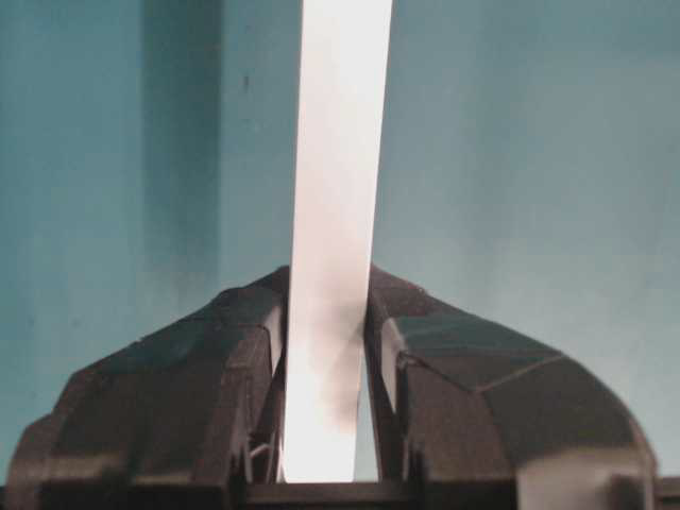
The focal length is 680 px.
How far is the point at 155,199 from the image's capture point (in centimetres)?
31.3

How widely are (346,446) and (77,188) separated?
219 mm

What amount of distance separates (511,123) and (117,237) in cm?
19.0

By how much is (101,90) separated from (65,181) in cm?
4.5

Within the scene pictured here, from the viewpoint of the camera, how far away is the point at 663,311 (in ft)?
1.065

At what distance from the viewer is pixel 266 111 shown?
11.93 inches

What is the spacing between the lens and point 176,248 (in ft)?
1.050

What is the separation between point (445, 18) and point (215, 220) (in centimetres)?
13.8

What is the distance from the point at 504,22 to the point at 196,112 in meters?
0.141

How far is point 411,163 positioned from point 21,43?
18.1 centimetres

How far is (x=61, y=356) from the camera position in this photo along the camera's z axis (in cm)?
33.6

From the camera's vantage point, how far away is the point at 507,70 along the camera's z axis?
0.301 metres

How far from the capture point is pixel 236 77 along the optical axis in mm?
299

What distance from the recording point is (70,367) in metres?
0.338

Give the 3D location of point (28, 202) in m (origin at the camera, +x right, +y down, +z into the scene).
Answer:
(-0.139, -0.022, 0.313)

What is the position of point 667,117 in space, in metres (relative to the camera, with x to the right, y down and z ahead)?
(0.153, -0.060, 0.303)

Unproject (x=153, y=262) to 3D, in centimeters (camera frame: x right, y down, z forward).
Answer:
(-8.3, 0.6, 32.2)

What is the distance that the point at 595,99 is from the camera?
303mm
